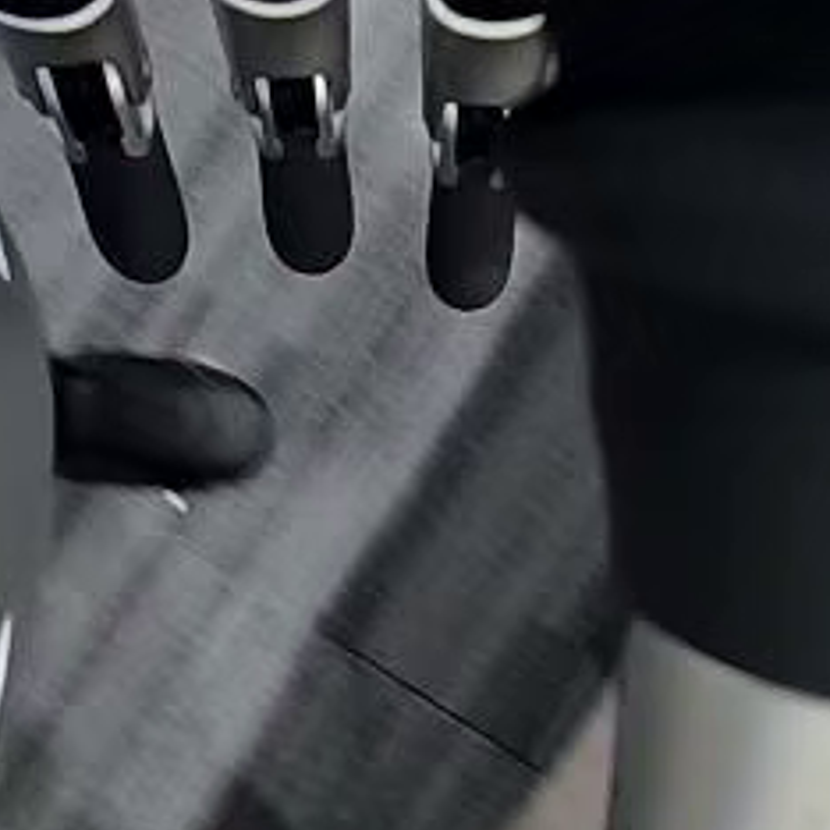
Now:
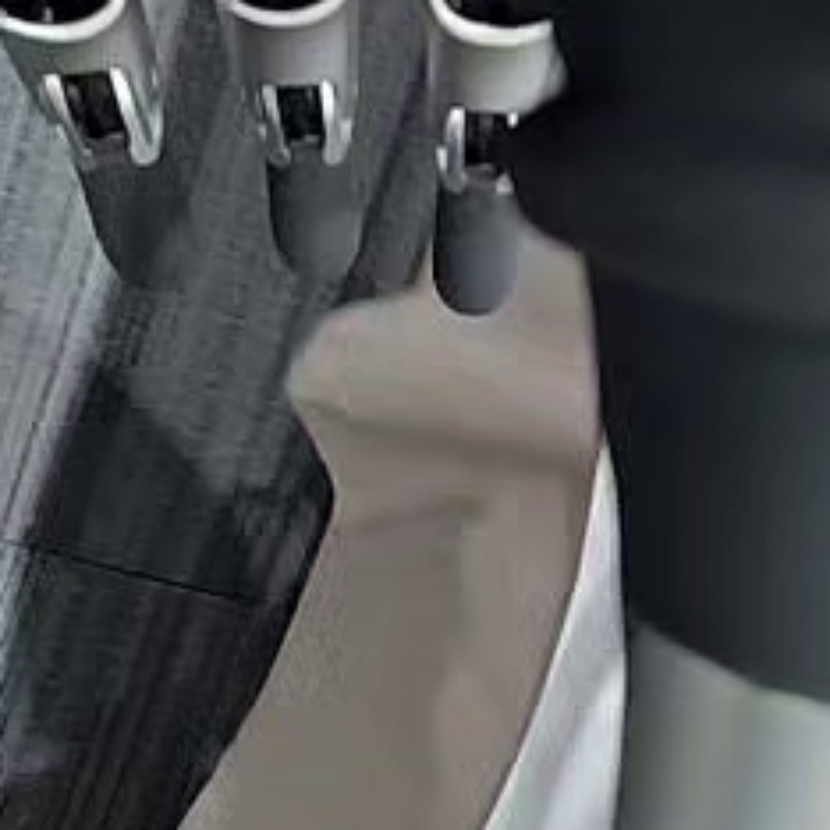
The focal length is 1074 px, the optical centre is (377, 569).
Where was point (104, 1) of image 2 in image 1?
on the gripper
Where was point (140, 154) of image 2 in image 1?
on the gripper
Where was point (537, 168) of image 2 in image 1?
on the gripper
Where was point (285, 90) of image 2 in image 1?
on the gripper
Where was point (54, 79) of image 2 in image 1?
on the gripper
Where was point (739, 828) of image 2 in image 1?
on the gripper
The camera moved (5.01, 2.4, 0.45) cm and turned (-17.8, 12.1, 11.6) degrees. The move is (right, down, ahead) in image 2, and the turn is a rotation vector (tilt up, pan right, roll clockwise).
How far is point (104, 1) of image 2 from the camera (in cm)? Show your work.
Match in image 1: it moves with the camera, so can't triangulate
Depth ≈ 12.6 cm
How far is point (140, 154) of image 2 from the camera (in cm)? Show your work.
Match in image 1: it moves with the camera, so can't triangulate
Depth ≈ 15.0 cm
